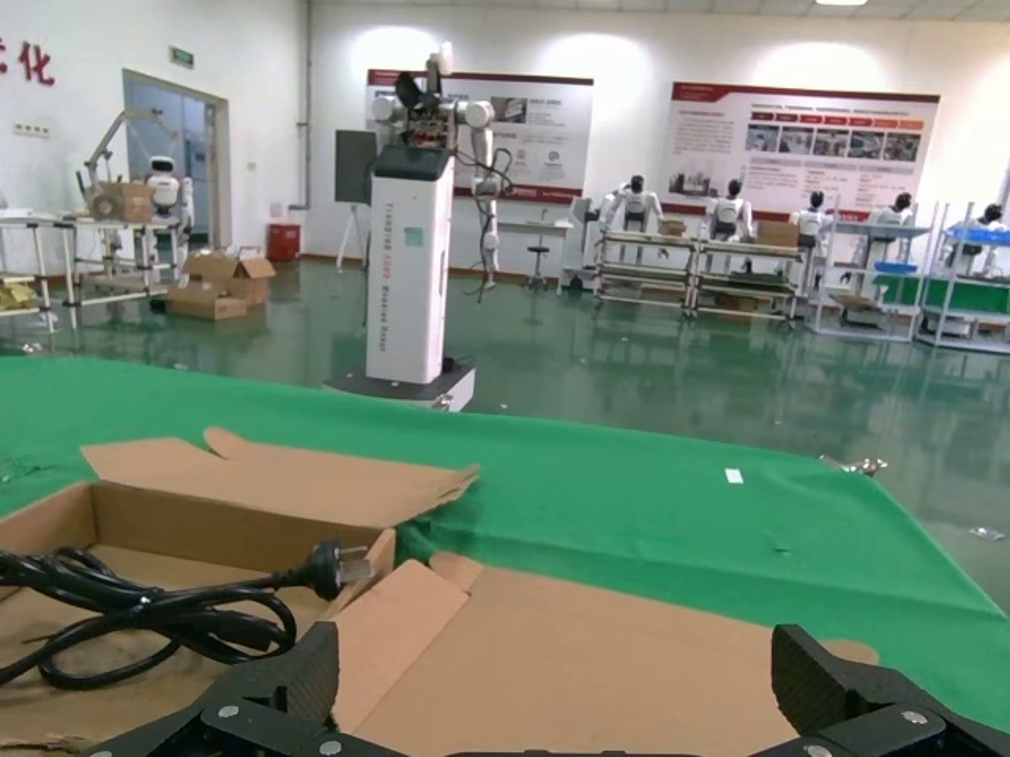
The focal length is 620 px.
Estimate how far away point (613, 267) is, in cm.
608.5
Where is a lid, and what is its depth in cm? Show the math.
Pixel: (332, 488)
Edge pixels: (86, 447), (448, 501)
Apparent size = sqrt((448 - 86)^2 + (501 - 447)^2) = 366 px
Real size ≈ 32.4 cm
Depth = focal length * real size / apparent size = 620 * 32.4 / 366 = 54.9 cm
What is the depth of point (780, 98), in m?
5.939
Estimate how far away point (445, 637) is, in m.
0.392
